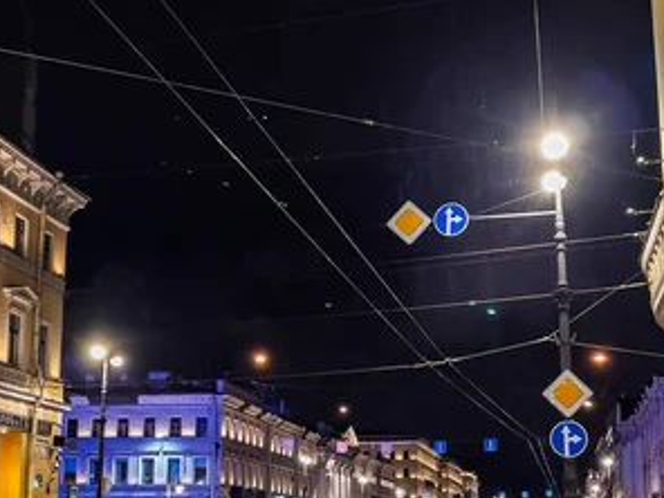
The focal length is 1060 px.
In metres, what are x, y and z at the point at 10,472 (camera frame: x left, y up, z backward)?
(12.97, -8.98, -41.75)

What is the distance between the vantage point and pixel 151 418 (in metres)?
75.1

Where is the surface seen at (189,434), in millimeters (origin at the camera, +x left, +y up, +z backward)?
(10127, -13150, -74402)

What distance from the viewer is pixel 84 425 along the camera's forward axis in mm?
75063

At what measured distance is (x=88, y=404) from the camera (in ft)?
248

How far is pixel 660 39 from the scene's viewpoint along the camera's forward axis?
2550cm

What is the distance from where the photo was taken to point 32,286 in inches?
1708

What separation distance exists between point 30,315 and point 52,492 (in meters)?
7.68

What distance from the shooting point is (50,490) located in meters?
43.8

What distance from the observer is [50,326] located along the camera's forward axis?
1769 inches

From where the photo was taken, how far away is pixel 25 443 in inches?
1644

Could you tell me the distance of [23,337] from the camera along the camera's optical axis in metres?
42.8

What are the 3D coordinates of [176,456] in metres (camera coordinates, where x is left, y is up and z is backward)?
(11.06, -14.71, -74.12)
